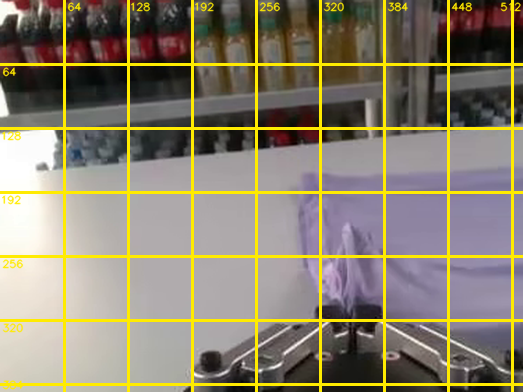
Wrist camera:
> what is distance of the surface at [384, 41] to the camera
Looks like 102.0 centimetres.
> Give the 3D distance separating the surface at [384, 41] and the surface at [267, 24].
About 26.6 centimetres.
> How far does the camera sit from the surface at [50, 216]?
Depth: 48.8 centimetres.
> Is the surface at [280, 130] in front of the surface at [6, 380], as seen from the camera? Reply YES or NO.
NO
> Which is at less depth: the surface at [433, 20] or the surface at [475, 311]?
The nearer one is the surface at [475, 311].
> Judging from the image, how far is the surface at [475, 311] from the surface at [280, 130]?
Straight line: 94.7 centimetres.
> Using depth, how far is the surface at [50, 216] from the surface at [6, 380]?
Best guess: 21.2 centimetres.
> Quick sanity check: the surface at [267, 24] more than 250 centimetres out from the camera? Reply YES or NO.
NO
